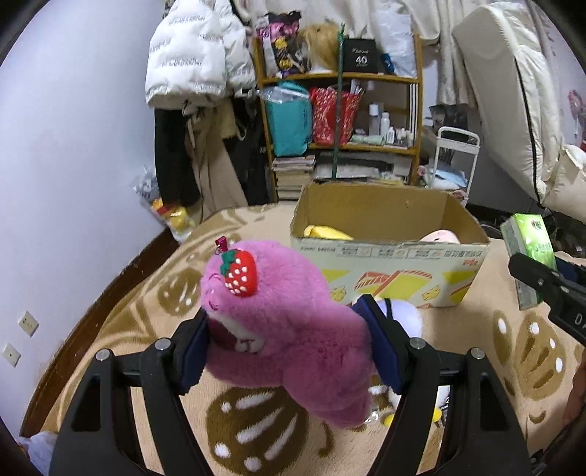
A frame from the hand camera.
**Depth estimate for pixel (x=276, y=338), please.
Options: 7.7 centimeters | 13.1 centimeters | 4.5 centimeters**
7.7 centimeters

**From the viewpoint of this shot, is pixel (x=359, y=134) under 60 centimeters away?
Options: No | Yes**
No

**hey which is further back, pixel (x=386, y=87) or pixel (x=444, y=182)
Options: pixel (x=386, y=87) | pixel (x=444, y=182)**
pixel (x=386, y=87)

